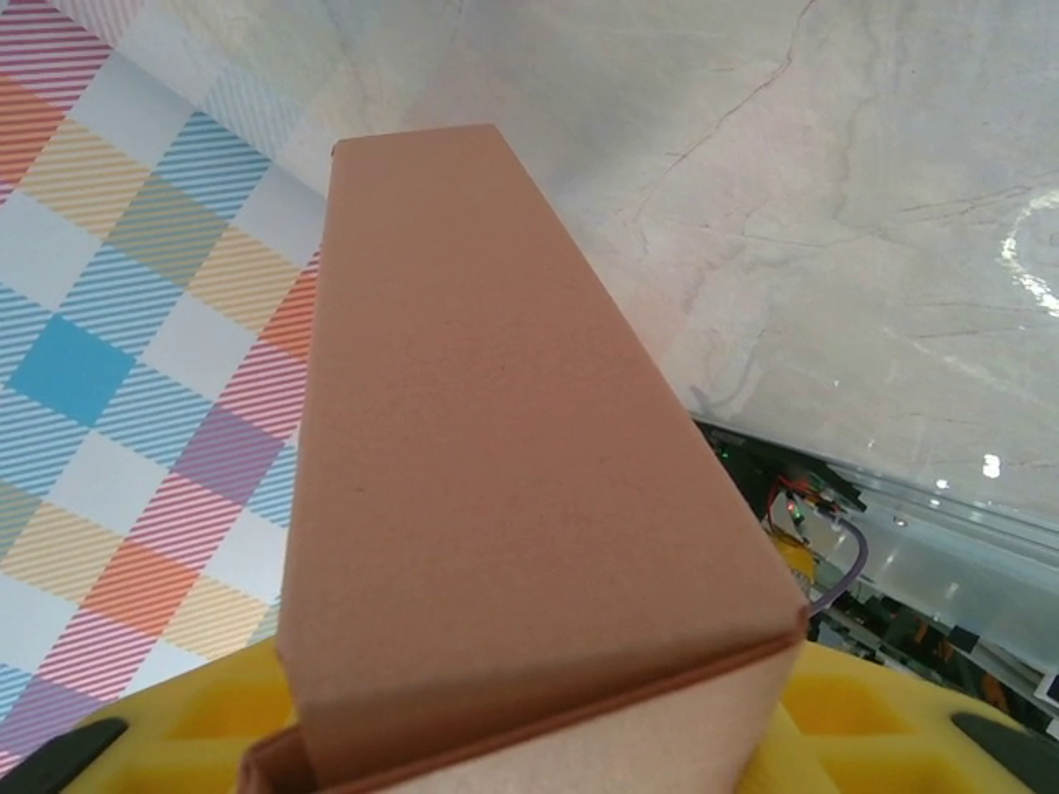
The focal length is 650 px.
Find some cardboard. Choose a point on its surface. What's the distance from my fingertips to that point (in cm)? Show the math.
Where the fingertips would meet: pixel (532, 644), depth ≈ 9.3 cm
Cardboard: pixel (535, 579), depth ≈ 5.5 cm
Ahead = object depth - fingertip depth = 5.5 - 9.3 = -3.8 cm
Right of the fingertips ≈ 0.0 cm
Down from the fingertips ≈ -2.0 cm
Total distance = √(ahead² + right² + down²) = √((-3.8)² + 0.0² + (-2.0)²) = 4.3 cm
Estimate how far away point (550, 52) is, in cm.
18.8
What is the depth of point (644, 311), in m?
0.373
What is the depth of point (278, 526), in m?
0.744
